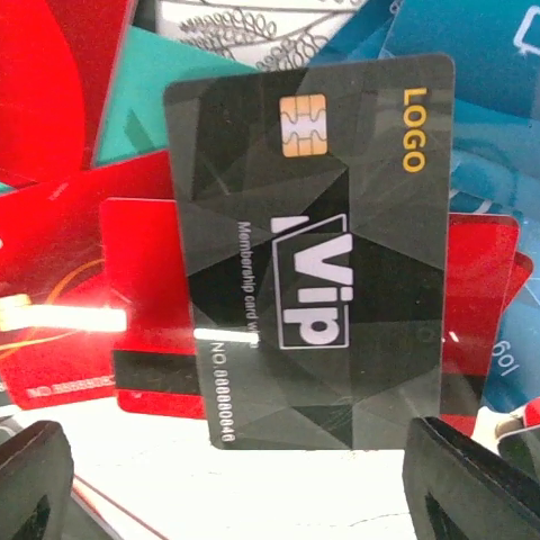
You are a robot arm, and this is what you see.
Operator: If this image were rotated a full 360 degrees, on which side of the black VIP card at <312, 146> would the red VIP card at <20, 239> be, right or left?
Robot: Left
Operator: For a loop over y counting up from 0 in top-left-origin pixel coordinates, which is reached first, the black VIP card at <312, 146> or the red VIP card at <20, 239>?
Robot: The black VIP card
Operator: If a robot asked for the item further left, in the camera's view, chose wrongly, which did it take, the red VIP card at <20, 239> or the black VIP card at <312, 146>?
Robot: The black VIP card
